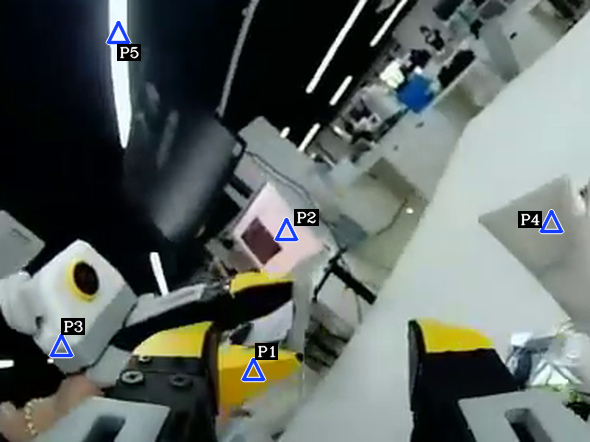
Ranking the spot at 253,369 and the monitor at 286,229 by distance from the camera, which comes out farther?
It would be the monitor at 286,229.
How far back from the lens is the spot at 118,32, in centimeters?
The camera is 162.6 centimeters from the spot at 118,32.
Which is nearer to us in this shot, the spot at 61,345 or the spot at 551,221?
It's the spot at 551,221.
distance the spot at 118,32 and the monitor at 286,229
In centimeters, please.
178.0 centimeters
